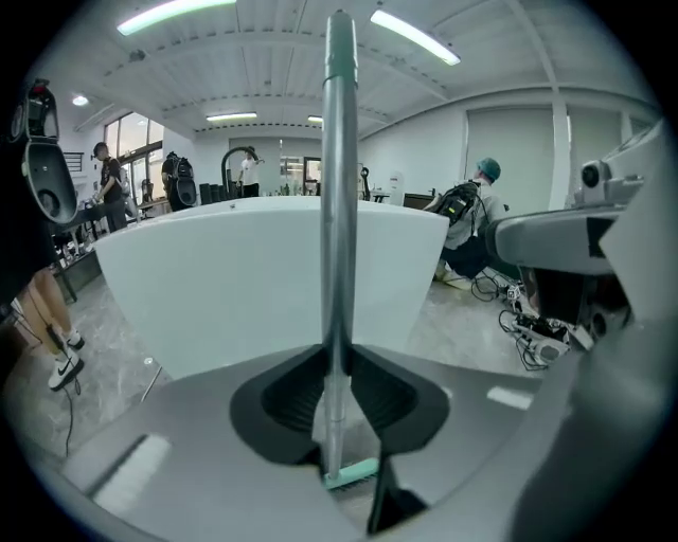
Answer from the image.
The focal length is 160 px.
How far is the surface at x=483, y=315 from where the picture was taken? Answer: 79.4 cm
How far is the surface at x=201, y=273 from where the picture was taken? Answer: 17.8 cm
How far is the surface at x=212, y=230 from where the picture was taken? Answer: 16.4 cm
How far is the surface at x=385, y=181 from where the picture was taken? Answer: 395.4 cm
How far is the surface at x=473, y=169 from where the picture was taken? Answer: 198.2 cm
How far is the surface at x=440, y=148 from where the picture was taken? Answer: 230.2 cm
